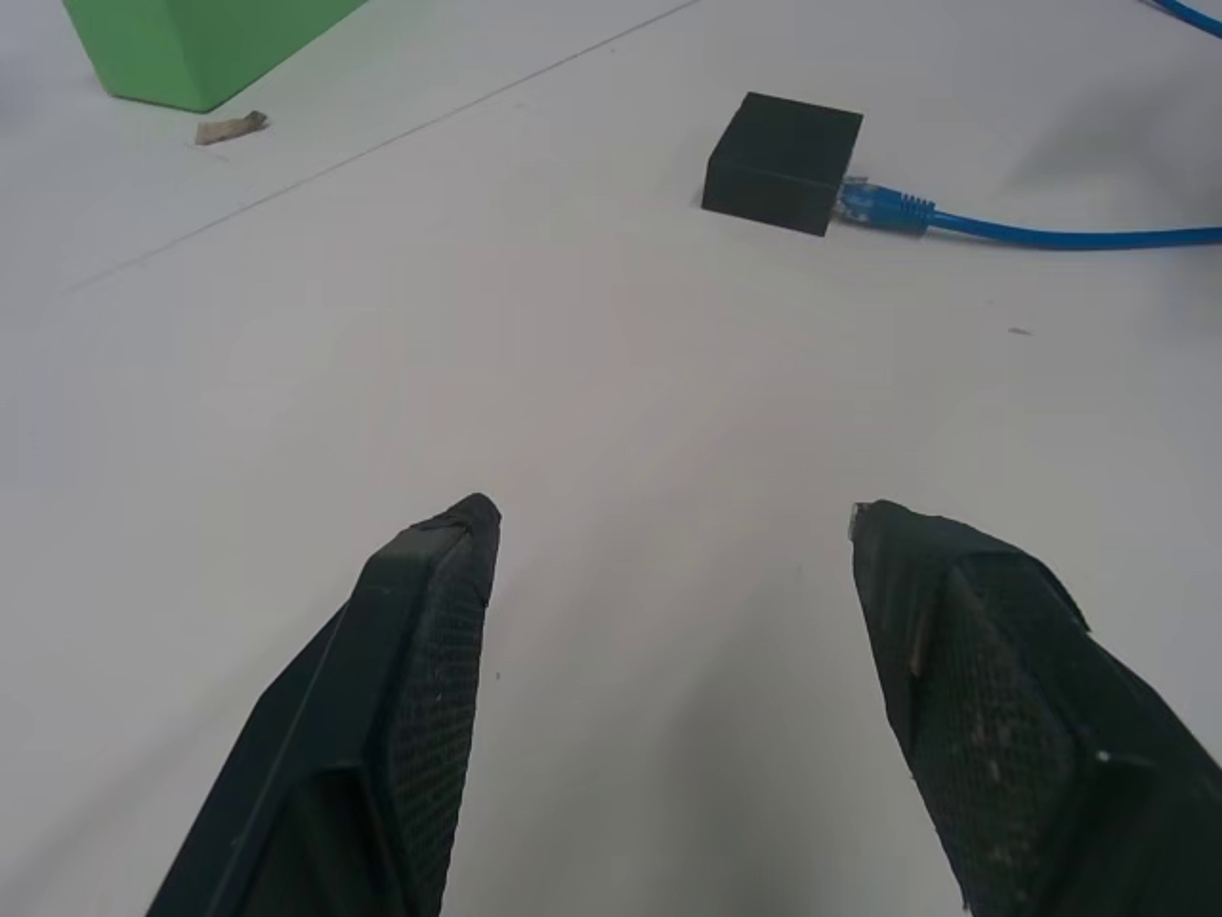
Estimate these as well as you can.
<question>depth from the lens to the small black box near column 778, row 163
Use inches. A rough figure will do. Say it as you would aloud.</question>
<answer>Ten inches.</answer>
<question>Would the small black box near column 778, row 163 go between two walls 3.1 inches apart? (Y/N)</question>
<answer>Y.</answer>
